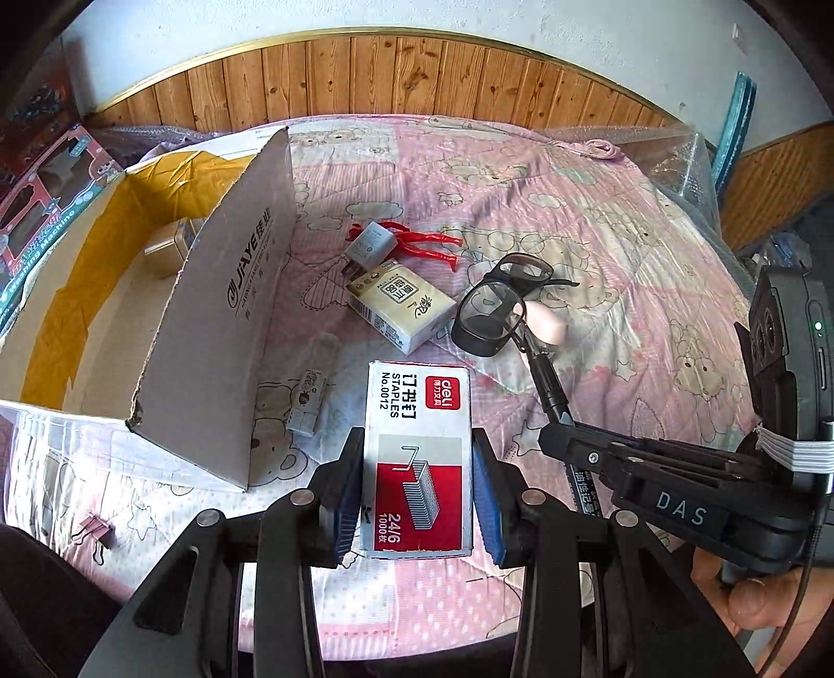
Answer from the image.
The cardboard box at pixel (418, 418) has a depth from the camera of 11.1 cm.
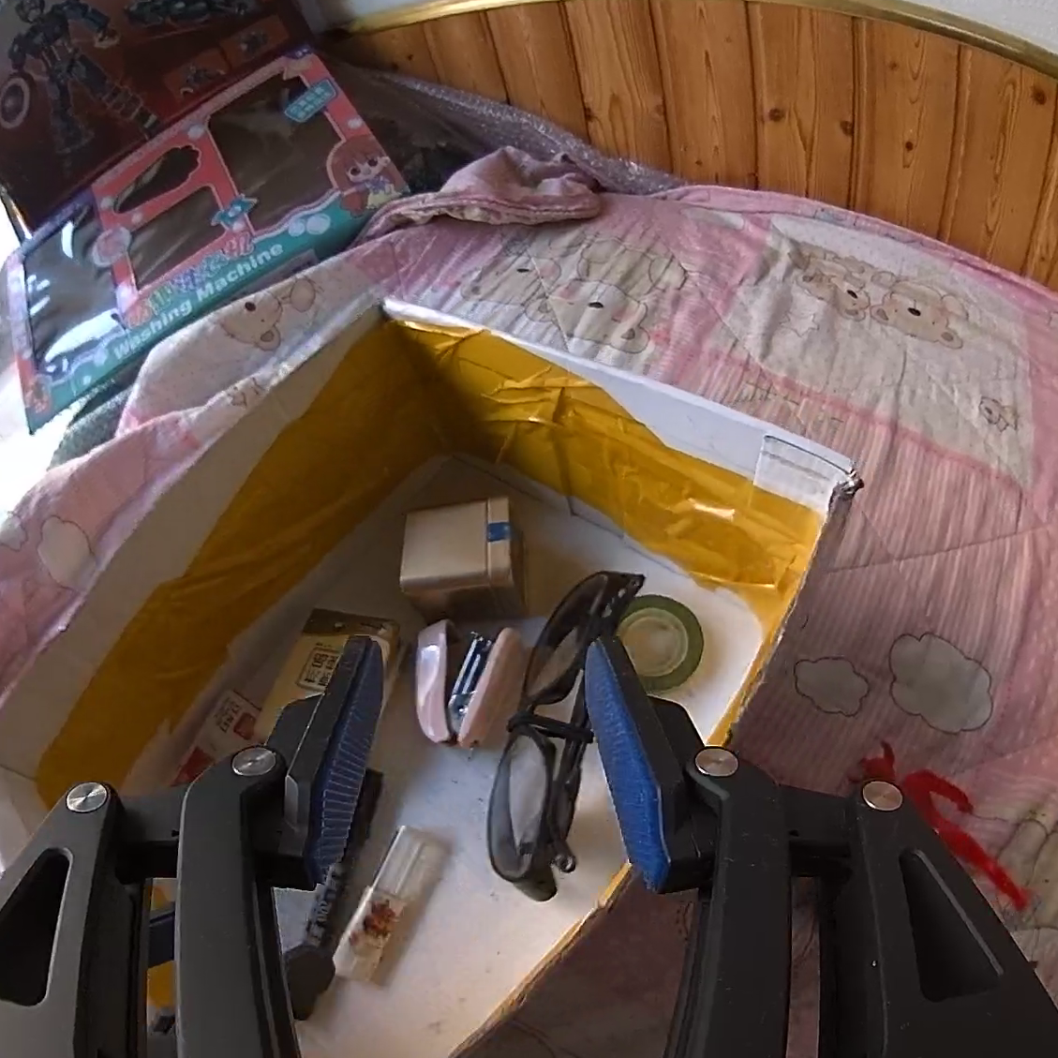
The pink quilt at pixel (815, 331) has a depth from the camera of 34.9 cm.
